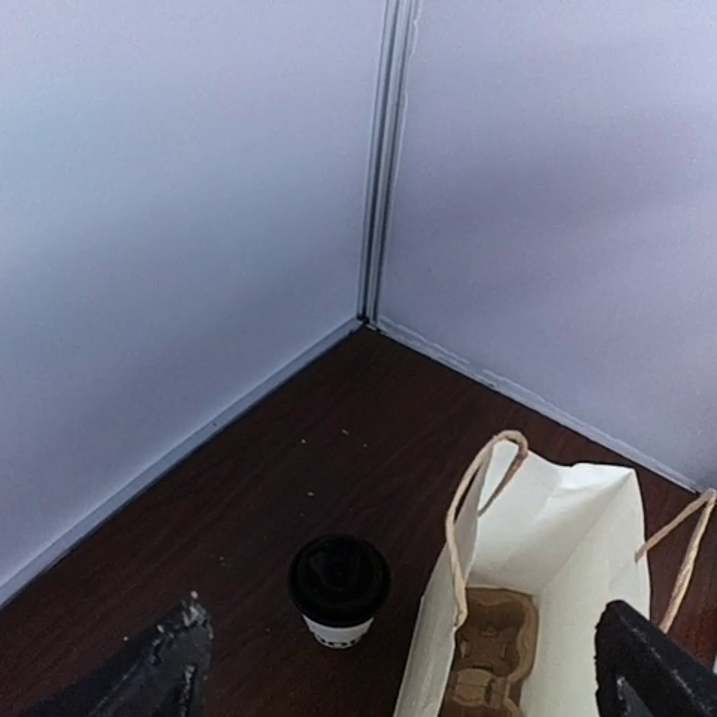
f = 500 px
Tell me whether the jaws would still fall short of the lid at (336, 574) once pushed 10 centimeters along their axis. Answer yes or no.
yes
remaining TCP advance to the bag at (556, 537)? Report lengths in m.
0.248 meters
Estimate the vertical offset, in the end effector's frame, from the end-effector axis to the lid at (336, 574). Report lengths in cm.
23.1 centimeters down
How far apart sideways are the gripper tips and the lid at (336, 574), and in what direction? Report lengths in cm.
5.5 centimeters to the left
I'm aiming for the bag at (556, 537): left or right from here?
right
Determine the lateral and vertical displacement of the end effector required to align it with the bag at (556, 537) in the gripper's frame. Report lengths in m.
0.132 meters to the right and 0.208 meters down
